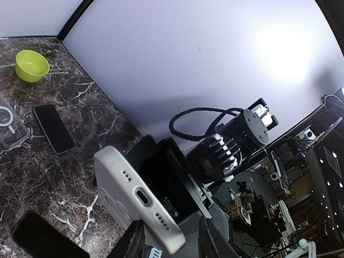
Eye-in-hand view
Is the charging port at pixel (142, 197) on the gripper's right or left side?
left

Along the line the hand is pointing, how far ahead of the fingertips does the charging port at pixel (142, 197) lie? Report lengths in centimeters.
0.7 centimeters along the approach axis.

